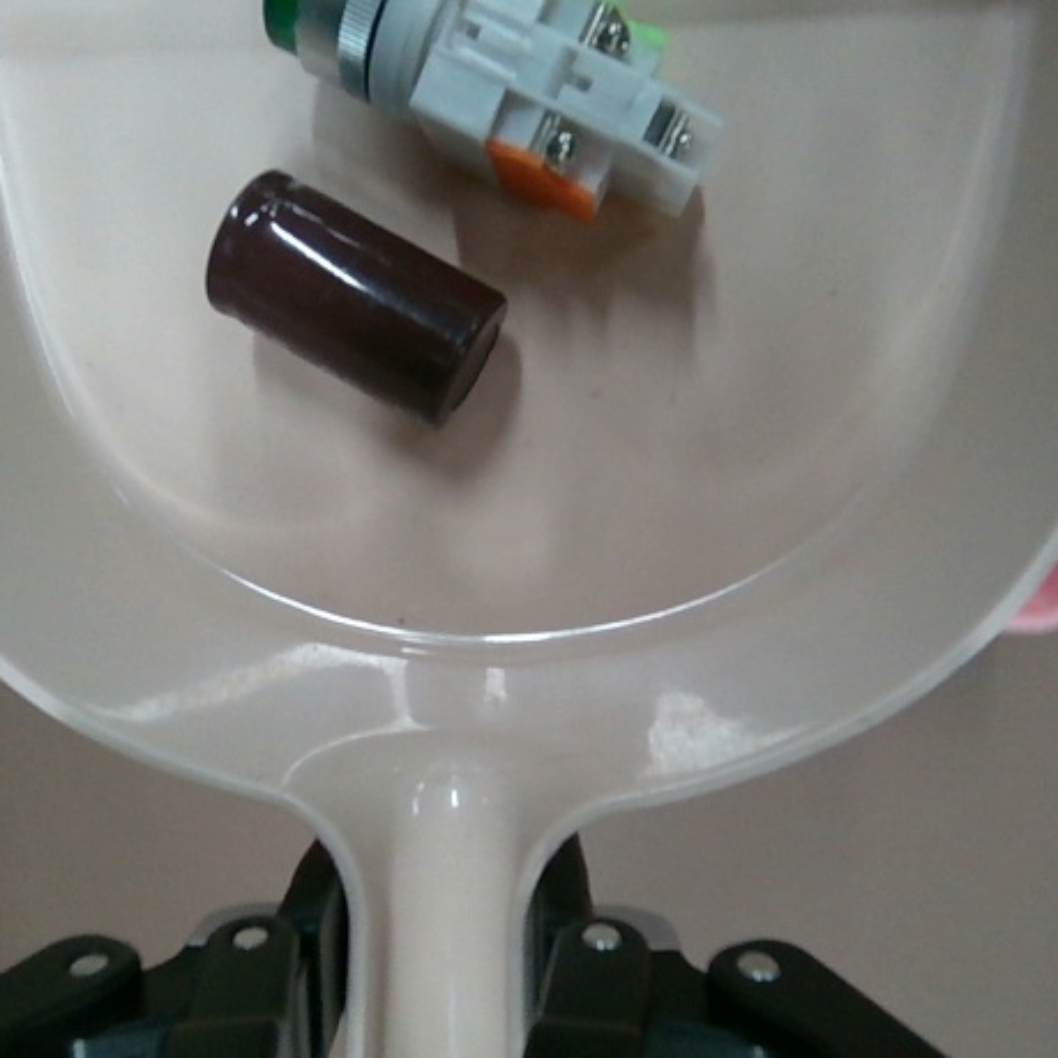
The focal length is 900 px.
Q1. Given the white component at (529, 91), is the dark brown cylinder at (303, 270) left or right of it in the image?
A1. Left

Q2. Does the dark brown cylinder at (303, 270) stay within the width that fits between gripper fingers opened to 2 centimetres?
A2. No

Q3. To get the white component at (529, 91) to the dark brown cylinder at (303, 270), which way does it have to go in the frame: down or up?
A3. Down

